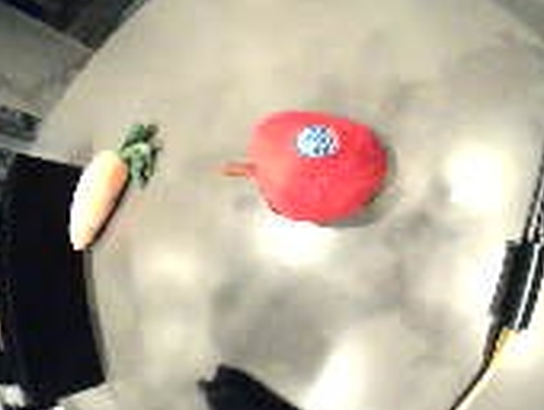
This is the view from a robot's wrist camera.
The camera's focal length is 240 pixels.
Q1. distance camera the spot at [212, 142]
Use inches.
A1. 10.1

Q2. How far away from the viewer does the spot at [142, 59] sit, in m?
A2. 0.380

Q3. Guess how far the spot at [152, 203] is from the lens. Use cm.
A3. 28.6

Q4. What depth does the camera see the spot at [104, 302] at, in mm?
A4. 312

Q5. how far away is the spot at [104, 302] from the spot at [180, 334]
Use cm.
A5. 17.8

